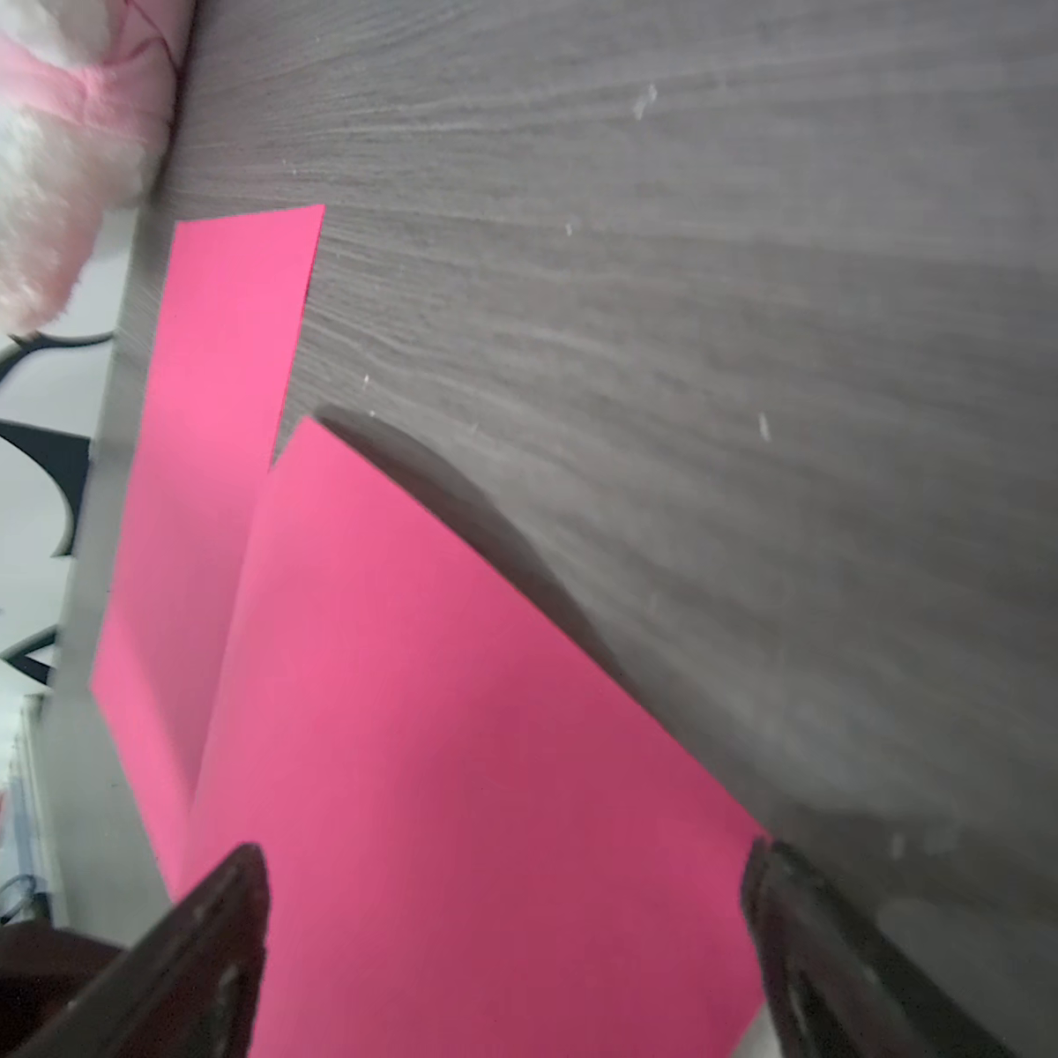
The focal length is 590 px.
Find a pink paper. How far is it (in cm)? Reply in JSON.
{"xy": [242, 262], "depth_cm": 28.2}
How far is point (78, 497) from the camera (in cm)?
54.2
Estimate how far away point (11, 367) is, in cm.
48.5
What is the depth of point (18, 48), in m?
0.325
